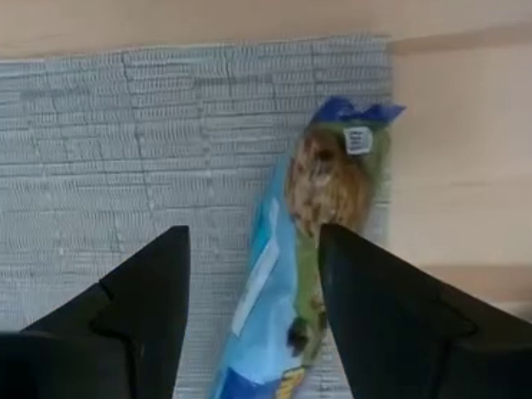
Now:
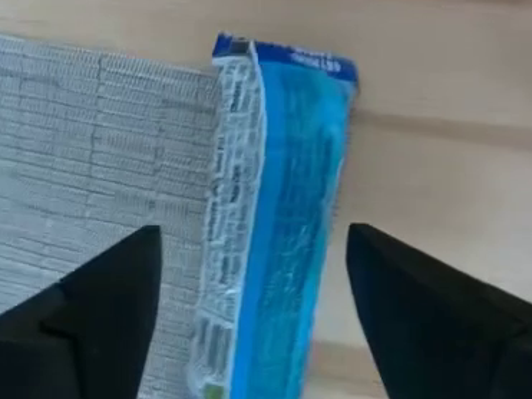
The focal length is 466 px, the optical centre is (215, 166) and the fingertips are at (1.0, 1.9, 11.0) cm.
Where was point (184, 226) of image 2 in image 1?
[244, 194]
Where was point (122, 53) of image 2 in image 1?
[142, 45]
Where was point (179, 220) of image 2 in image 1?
[239, 190]
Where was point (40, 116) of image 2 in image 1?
[81, 127]
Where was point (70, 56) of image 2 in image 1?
[93, 62]
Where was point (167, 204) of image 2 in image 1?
[223, 178]
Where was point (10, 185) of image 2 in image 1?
[72, 198]
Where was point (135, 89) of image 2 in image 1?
[164, 77]
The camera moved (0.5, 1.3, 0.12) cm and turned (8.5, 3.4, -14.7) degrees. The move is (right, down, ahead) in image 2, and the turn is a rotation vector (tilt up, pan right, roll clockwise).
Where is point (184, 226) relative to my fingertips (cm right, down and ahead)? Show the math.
In image 1: (244, 194)
Lens distortion: small
With the camera's turn undone = (244, 194) rotated by (-8.5, -3.4, 14.7) degrees = (200, 267)
Parallax in y = 267 − 226 = 41 px
Pixels from centre = 267 − 166 = 101 px
Depth = (focal length × move down − pixels from centre × move ahead) ÷ parallax = (466 × 1.3 − 101 × 0.12) ÷ 41 = (605.8 − 12.12) ÷ 41 = 593.68 ÷ 41 = 14.5 cm
Right of the camera = (x − centre x) × depth ÷ focal length = (184 − 215) × 14.5 ÷ 466 = -1.0 cm
Down from the camera = (y − centre y) × depth ÷ focal length = (226 − 166) × 14.5 ÷ 466 = 1.9 cm
Offset = (right, down, depth) − fingertips = (-1.0, 1.9, 14.5) − (1.0, 1.9, 11.0) = (-2.0, 0.0, 3.5) cm
Between the fingers? no
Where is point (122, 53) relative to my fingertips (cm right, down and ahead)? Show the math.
In image 1: (142, 45)
Lens distortion: small
With the camera's turn undone = (142, 45) rotated by (-8.5, -3.4, 14.7) degrees = (140, 98)
Parallax in y = 98 − 53 = 45 px
Pixels from centre = 98 − 166 = -68 px
Depth = (focal length × move down − pixels from centre × move ahead) ÷ parallax = (466 × 1.3 − (-68) × 0.12) ÷ 45 = (605.8 − (-8.16)) ÷ 45 = 613.96 ÷ 45 = 13.6 cm
Right of the camera = (x − centre x) × depth ÷ focal length = (122 − 215) × 13.6 ÷ 466 = -2.7 cm
Down from the camera = (y − centre y) × depth ÷ focal length = (53 − 166) × 13.6 ÷ 466 = -3.3 cm
Offset = (right, down, depth) − fingertips = (-2.7, -3.3, 13.6) − (1.0, 1.9, 11.0) = (-3.7, -5.2, 2.6) cm
Between the fingers? no
